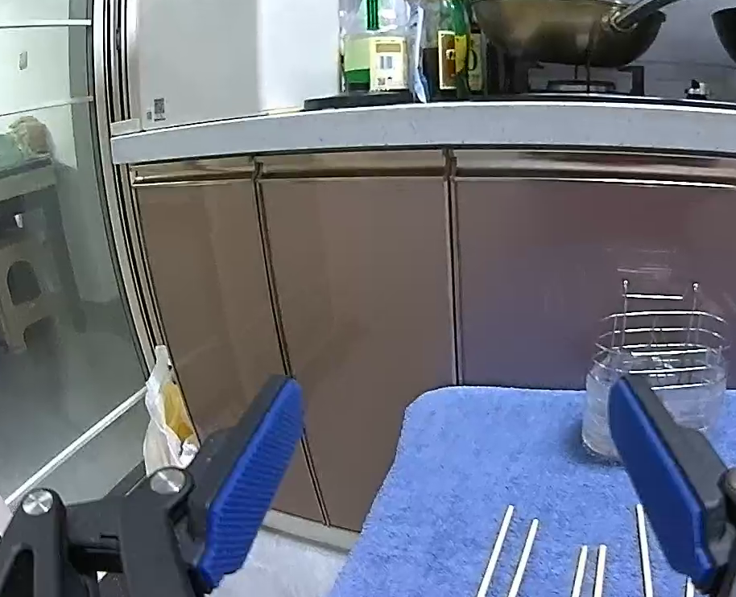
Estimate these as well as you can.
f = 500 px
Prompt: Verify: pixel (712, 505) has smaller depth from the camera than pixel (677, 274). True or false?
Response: True.

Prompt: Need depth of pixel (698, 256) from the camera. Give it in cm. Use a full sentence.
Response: Pixel (698, 256) has a depth from the camera of 44.3 centimetres.

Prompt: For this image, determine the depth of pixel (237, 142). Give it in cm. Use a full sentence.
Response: The camera sees pixel (237, 142) at a depth of 60.2 centimetres.

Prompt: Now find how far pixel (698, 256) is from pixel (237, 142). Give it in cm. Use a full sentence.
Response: Pixel (237, 142) and pixel (698, 256) are 56.9 centimetres apart.

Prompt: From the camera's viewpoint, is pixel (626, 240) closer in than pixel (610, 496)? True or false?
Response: False.

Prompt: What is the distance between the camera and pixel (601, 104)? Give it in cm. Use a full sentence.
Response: The z-distance from the camera to pixel (601, 104) is 42.0 centimetres.

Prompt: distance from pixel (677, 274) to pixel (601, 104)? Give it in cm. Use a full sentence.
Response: The estimated distance from pixel (601, 104) to pixel (677, 274) is 20.5 centimetres.

